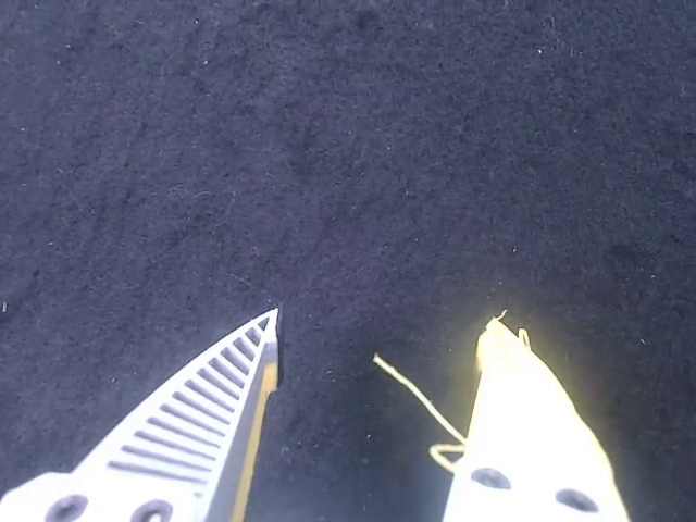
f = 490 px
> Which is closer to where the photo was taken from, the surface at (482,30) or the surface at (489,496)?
the surface at (489,496)
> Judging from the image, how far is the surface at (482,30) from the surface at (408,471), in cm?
approx. 16.2 centimeters
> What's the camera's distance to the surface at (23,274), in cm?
approx. 16.7 centimeters
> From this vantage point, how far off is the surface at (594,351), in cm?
approx. 16.2 centimeters
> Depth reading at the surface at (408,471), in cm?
approx. 15.3 centimeters
